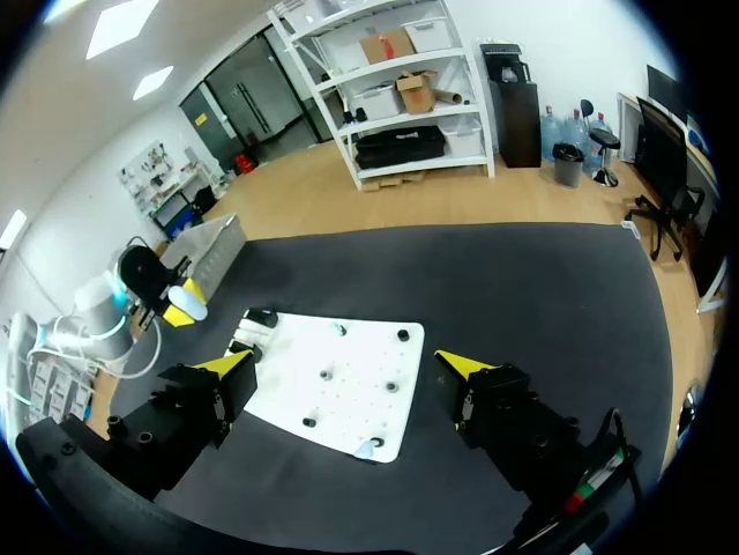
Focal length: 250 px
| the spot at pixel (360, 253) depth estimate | 400 mm |
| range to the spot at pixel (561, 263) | 242 mm |
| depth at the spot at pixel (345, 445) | 207 mm |
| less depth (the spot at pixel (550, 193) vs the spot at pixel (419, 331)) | the spot at pixel (419, 331) |
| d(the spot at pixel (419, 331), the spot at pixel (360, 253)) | 176 mm |
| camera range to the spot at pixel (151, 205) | 2955 mm |
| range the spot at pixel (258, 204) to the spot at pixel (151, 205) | 2218 mm |
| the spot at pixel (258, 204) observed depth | 2809 mm |
